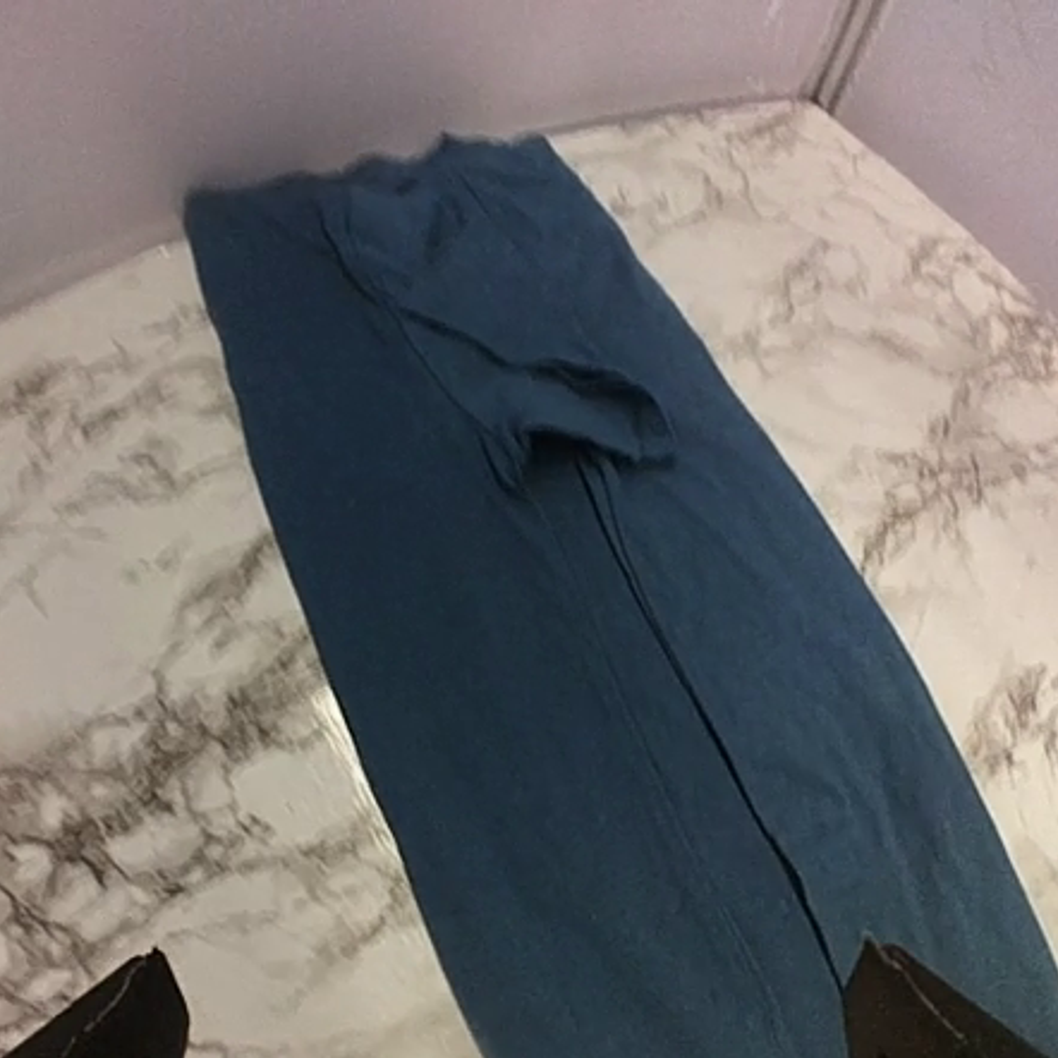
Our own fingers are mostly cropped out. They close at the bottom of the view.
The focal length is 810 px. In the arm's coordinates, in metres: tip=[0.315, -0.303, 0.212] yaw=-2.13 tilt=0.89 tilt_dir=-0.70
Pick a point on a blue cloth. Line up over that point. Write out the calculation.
Blue cloth: pixel (666, 771)
Where the gripper would land: (428, 975)
Gap right in the picture ~ 0.099 m
Gap up in the picture ~ 0.081 m
Picture right, in the arm's axes = (cos(yaw), sin(yaw)) = (cos(-2.13), sin(-2.13)) = (-0.531, -0.848)
Picture up, in the arm's axes = (-sin(yaw), cos(yaw)) = (0.848, -0.531)
Move = gap right * picture right + gap up * picture up = 0.099 * (-0.531, -0.848) + 0.081 * (0.848, -0.531) = (0.016, -0.127) m
Target = tip + move = (0.315, -0.303) + (0.016, -0.127) = (0.331, -0.430) m
Length of the move = sqrt(0.016**2 + (-0.127)**2) = 0.128 m
Lined up before the move (within 0.02 m)? 0.128 >= 0.02, so no
